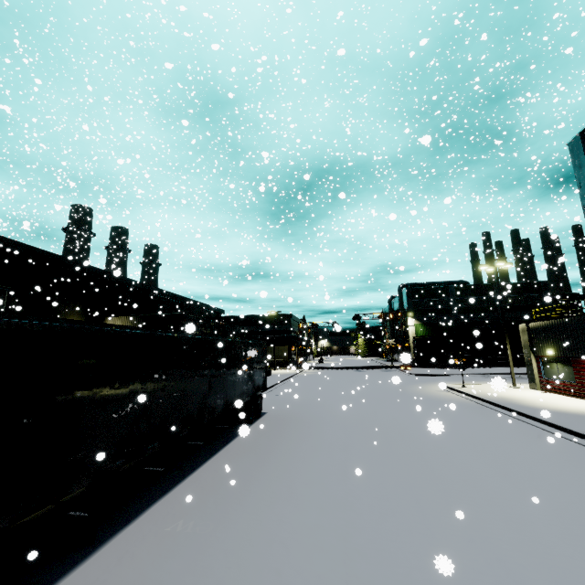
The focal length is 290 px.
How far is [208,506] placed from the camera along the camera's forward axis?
6.64m

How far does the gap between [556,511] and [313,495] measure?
16.9 feet

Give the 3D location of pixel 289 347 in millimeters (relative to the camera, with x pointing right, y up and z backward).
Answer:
(-621, -10741, -56812)

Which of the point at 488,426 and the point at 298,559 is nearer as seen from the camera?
the point at 298,559

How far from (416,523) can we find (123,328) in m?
7.22

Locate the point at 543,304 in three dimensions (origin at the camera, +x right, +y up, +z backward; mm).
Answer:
(45947, -2260, -53562)

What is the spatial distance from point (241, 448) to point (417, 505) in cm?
628

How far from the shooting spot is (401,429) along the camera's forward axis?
12.8m

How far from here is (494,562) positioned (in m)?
4.74

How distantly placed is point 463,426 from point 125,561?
43.5ft

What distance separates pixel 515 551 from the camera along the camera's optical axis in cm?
498

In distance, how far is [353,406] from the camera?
18141 mm

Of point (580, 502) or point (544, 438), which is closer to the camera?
point (580, 502)

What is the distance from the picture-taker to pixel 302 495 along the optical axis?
7066mm

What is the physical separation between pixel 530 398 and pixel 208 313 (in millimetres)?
41852

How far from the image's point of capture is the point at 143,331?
687cm

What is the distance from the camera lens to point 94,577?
461 centimetres

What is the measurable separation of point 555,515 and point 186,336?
9537 millimetres

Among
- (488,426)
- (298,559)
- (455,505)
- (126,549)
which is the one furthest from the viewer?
(488,426)

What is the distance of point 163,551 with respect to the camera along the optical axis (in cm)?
517

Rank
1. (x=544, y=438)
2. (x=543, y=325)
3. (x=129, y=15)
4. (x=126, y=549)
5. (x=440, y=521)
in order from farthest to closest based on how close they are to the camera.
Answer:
(x=543, y=325) > (x=544, y=438) > (x=129, y=15) > (x=440, y=521) > (x=126, y=549)

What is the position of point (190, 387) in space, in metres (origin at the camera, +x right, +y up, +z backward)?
(-3.05, -2.83, -8.76)

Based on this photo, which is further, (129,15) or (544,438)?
(544,438)
